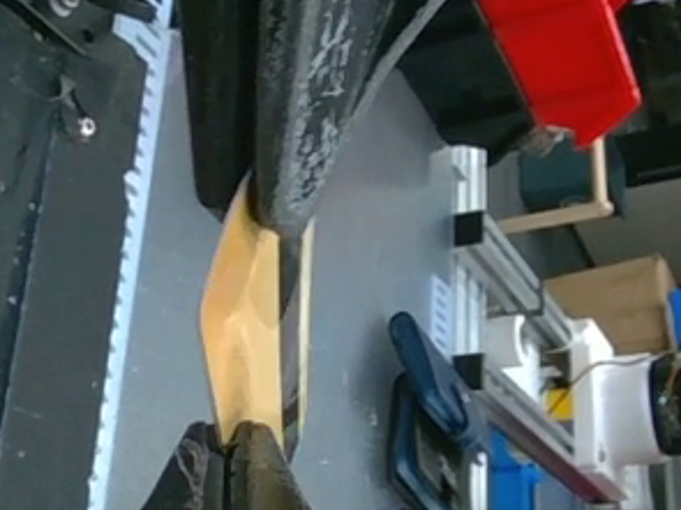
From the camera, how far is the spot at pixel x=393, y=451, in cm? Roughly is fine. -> 64 centimeters
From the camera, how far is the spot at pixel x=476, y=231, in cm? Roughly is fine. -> 83 centimeters
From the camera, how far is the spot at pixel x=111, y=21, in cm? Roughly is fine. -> 44 centimeters
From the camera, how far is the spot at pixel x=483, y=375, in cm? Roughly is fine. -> 77 centimeters
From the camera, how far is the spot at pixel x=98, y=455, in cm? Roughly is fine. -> 40 centimeters
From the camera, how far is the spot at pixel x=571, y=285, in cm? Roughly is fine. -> 381 centimeters
